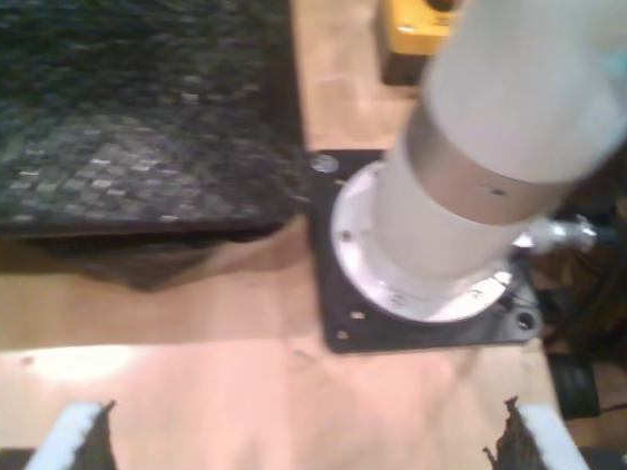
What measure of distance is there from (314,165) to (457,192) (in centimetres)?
16.4

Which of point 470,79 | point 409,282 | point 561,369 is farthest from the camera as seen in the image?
point 561,369

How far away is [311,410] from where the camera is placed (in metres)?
0.40

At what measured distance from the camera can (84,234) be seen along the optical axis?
338 millimetres

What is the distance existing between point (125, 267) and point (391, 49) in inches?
9.47

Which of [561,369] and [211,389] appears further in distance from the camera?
[561,369]

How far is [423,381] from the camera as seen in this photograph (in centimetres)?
41.6

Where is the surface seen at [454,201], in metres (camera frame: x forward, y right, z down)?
(0.327, 0.068, -0.016)

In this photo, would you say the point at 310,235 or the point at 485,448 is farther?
the point at 310,235

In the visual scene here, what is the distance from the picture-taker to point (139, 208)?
0.34 meters

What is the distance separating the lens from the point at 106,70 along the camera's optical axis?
0.37 m

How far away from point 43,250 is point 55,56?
11.6cm

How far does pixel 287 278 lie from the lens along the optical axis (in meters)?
0.43

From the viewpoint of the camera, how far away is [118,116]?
355mm

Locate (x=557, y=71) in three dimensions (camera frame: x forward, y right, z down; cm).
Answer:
(24.7, 8.9, -5.9)

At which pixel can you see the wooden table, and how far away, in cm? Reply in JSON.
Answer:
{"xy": [290, 411], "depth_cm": 39.6}

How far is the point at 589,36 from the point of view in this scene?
231 millimetres

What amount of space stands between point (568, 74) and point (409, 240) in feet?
0.49
